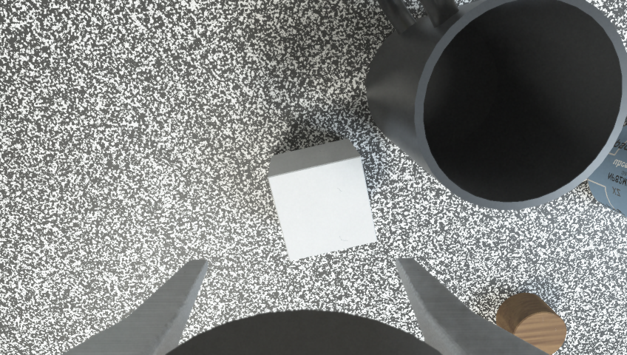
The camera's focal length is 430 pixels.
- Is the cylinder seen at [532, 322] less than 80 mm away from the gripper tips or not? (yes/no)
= no
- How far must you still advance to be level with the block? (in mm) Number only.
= 38
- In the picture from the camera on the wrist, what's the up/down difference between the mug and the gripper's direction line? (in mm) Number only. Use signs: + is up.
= +58
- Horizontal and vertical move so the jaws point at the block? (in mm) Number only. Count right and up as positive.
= [+9, +13]
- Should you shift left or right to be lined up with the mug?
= right
